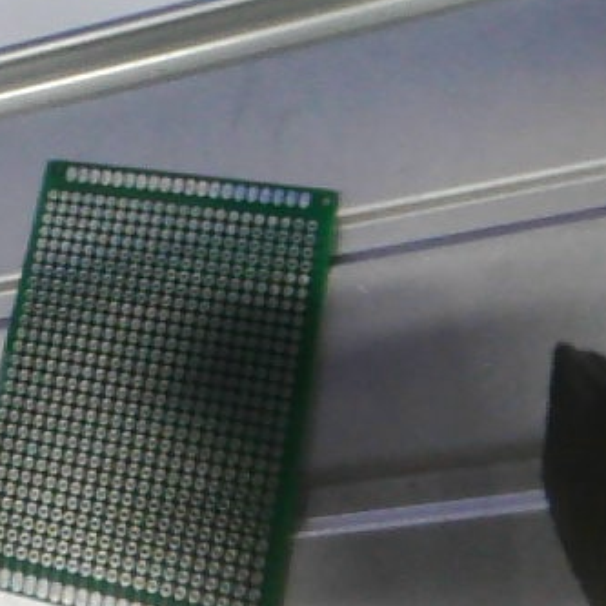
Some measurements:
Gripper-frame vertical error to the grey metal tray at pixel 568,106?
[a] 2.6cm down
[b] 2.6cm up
[b]

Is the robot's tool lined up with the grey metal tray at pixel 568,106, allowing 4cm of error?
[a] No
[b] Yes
[a]

